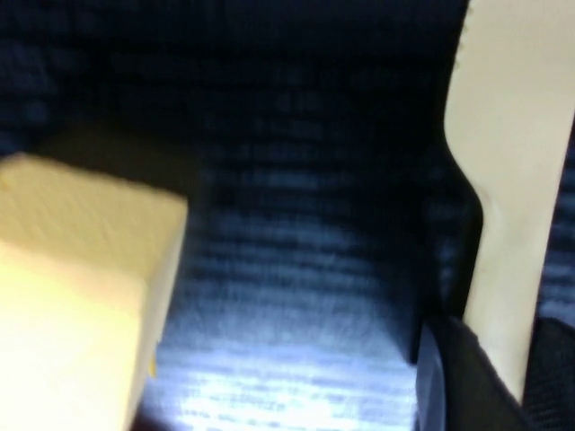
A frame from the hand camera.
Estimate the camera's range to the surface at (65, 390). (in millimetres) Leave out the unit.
95
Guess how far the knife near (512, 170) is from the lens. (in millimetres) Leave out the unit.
114
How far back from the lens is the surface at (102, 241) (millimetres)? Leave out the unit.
91
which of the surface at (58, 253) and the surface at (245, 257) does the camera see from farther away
surface at (245, 257)
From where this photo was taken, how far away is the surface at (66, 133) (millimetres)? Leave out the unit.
117
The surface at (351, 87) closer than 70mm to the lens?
nope
